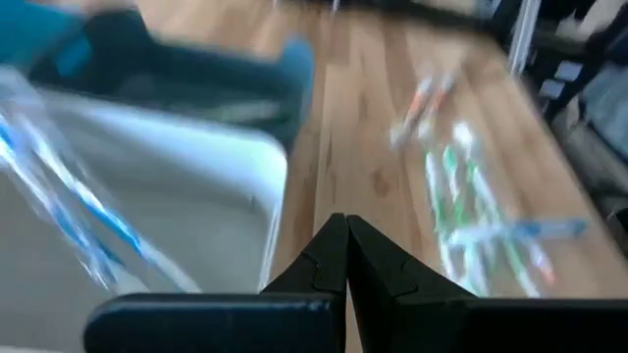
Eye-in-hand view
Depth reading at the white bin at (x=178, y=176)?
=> 24.5 centimeters.
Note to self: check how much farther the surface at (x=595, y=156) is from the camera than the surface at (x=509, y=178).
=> 150.7 centimeters.
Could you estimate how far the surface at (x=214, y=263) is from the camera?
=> 23.3 centimeters.
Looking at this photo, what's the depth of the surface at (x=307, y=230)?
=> 26.7 centimeters.
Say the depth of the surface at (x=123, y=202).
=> 25.0 centimeters.
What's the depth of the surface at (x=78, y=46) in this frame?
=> 27.0 centimeters.
